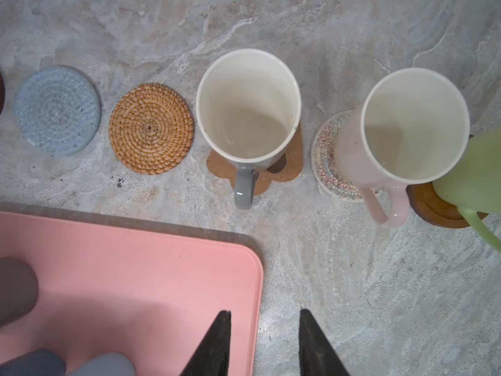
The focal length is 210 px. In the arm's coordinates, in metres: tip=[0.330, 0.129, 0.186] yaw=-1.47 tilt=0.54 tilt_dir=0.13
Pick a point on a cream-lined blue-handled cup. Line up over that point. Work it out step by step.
Cream-lined blue-handled cup: pixel (246, 75)
Where the gripper would land: (264, 253)
Offset right in the picture ≈ -0.016 m
Offset up in the picture ≈ 0.155 m
Picture right, in the arm's axes = (cos(yaw), sin(yaw)) = (cos(-1.47), sin(-1.47)) = (0.101, -0.995)
Picture up, in the arm's axes = (-sin(yaw), cos(yaw)) = (0.995, 0.101)
Move = offset right * picture right + offset up * picture up = -0.016 * (0.101, -0.995) + 0.155 * (0.995, 0.101) = (0.153, 0.032) m
New position = tip + move = (0.330, 0.129) + (0.153, 0.032) = (0.483, 0.161) m
Distance to move = sqrt(0.153^2 + 0.032^2) = 0.156 m
Already lined up (within 0.02 m)? 0.156 >= 0.02, so no
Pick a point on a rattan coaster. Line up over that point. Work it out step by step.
Rattan coaster: pixel (150, 128)
Where the gripper would land: (264, 253)
Offset right in the picture ≈ -0.150 m
Offset up in the picture ≈ 0.149 m
Picture right, in the arm's axes = (cos(yaw), sin(yaw)) = (cos(-1.47), sin(-1.47)) = (0.101, -0.995)
Picture up, in the arm's axes = (-sin(yaw), cos(yaw)) = (0.995, 0.101)
Move = offset right * picture right + offset up * picture up = -0.150 * (0.101, -0.995) + 0.149 * (0.995, 0.101) = (0.133, 0.164) m
New position = tip + move = (0.330, 0.129) + (0.133, 0.164) = (0.463, 0.293) m
Distance to move = sqrt(0.133^2 + 0.164^2) = 0.211 m
Already lined up (within 0.02 m)? 0.211 >= 0.02, so no
